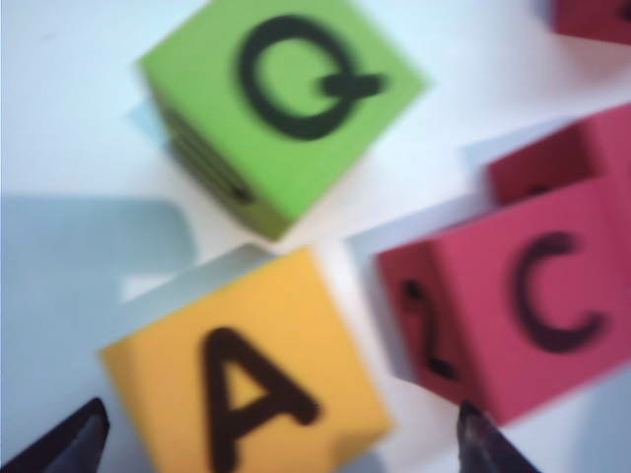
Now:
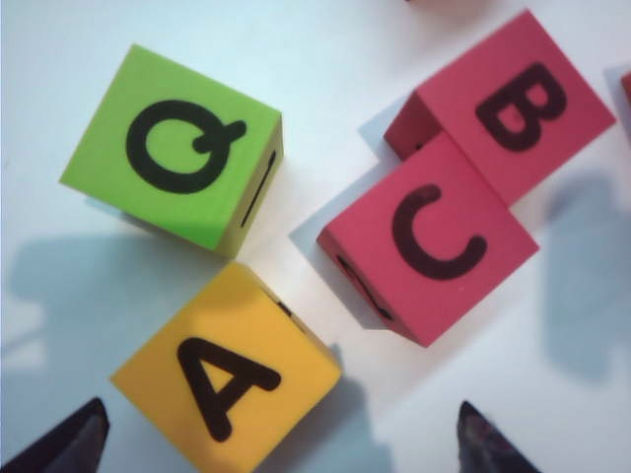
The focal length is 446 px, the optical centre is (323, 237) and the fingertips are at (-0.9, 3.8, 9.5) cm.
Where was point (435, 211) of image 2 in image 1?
[562, 266]
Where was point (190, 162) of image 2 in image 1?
[304, 103]
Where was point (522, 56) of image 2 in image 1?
out of view
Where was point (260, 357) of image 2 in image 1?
[303, 378]
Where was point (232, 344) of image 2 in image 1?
[273, 351]
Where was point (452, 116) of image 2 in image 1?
[618, 163]
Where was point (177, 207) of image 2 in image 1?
[269, 153]
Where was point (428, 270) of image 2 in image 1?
[536, 334]
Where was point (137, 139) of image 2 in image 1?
[254, 48]
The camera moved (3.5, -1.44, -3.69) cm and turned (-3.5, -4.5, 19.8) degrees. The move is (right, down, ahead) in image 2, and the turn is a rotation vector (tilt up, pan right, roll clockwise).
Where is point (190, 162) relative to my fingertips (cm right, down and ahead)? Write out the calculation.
Match in image 1: (304, 103)
Lens distortion: small
With the camera's turn undone = (304, 103) rotated by (3.5, 4.5, -19.8) degrees = (289, 83)
Shift in x = 289 − 190 = 99 px
Pixels from centre = 289 − 323 = -34 px
Depth = (focal length × move right − pixels from centre × move ahead) ÷ shift = (446 × 3.5 − (-34) × (-3.69)) ÷ 99 = (1561 − 125.46) ÷ 99 = 1435.54 ÷ 99 = 14.5 cm
Right of the camera = (x − centre x) × depth ÷ focal length = (190 − 323) × 14.5 ÷ 446 = -4.3 cm
Down from the camera = (y − centre y) × depth ÷ focal length = (162 − 237) × 14.5 ÷ 446 = -2.4 cm
Offset = (right, down, depth) − fingertips = (-4.3, -2.4, 14.5) − (-0.9, 3.8, 9.5) = (-3.4, -6.2, 5.0) cm
If I closed now, would that point be between the fingertips? no
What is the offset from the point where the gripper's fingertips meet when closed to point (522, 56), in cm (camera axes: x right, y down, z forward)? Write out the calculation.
Match in image 1: out of view, so can't triangulate
Estimated depth ≈ 15.1 cm
Right of the camera = (x − centre x) × depth ÷ focal length = (522 − 323) × 15.1 ÷ 446 = 6.7 cm
Down from the camera = (y − centre y) × depth ÷ focal length = (56 − 237) × 15.1 ÷ 446 = -6.1 cm
Offset = (right, down, depth) − fingertips = (6.7, -6.1, 15.1) − (-0.9, 3.8, 9.5) = (7.6, -9.9, 5.6) cm
If I closed now, would that point be between the fingertips? no
